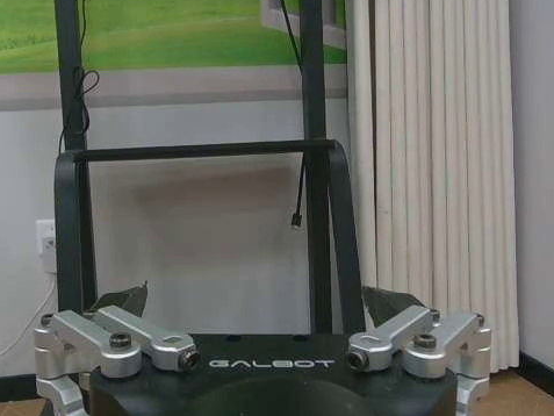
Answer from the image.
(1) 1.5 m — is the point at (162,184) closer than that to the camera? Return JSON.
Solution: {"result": true}
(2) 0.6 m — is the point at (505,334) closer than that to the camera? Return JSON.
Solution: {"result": false}
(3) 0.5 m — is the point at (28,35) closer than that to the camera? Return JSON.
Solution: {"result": false}
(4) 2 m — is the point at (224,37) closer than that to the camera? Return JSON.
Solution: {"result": true}
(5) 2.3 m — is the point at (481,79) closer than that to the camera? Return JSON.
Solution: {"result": true}
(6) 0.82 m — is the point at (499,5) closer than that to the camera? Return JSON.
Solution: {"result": false}
